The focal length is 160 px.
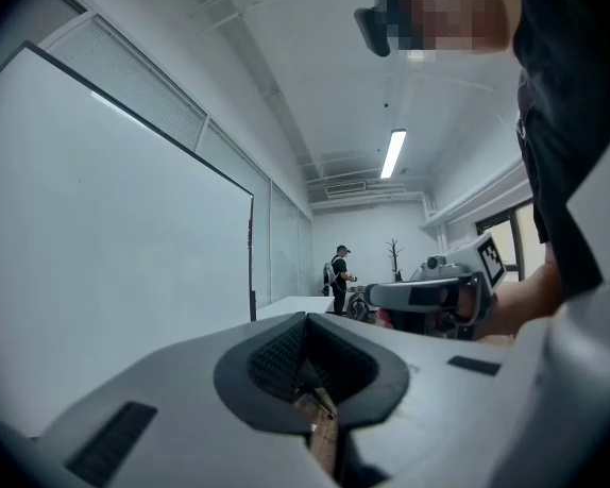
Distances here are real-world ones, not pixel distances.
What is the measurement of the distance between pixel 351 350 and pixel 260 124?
243.9cm

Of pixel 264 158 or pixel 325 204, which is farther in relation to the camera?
pixel 325 204

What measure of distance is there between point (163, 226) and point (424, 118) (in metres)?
3.500

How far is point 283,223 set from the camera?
2.400 metres

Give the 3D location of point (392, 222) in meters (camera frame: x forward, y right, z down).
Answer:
(3.841, 2.284, -0.537)

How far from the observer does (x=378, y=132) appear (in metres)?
2.365

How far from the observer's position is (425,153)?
2.700 metres

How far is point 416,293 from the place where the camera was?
14.9 cm

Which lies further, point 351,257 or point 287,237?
point 351,257

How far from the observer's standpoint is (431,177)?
3253 millimetres

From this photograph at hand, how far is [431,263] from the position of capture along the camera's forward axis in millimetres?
201

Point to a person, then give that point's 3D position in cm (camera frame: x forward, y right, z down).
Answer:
[338,278], at (299.3, 63.5, 65.2)

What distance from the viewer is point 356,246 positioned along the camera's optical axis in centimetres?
398.0

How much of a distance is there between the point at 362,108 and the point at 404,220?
9.617 ft

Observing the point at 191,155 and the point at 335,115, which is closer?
the point at 191,155

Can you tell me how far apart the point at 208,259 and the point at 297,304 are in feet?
4.494

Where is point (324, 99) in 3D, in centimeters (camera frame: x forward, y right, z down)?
(176.9, 27.7, -204.7)

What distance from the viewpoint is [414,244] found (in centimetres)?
362.6

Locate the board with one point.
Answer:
(105, 248)
